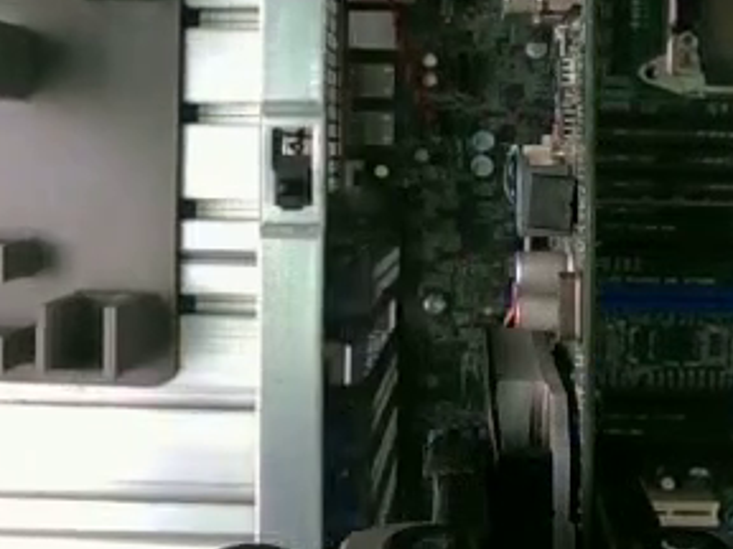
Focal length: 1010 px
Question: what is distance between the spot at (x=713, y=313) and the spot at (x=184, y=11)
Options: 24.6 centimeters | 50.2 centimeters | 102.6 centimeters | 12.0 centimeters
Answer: 24.6 centimeters

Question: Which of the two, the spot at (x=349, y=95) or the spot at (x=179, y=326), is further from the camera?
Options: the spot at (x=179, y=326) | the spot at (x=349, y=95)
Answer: the spot at (x=179, y=326)

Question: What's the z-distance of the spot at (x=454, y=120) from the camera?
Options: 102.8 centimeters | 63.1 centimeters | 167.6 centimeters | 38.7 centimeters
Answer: 38.7 centimeters

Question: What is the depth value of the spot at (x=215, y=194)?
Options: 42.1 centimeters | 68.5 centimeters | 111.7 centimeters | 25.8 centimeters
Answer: 42.1 centimeters

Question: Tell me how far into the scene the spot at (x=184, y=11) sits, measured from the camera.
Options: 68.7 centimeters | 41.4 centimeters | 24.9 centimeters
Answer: 41.4 centimeters

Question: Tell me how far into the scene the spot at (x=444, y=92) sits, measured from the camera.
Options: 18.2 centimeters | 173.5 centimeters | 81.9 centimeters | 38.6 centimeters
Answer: 38.6 centimeters

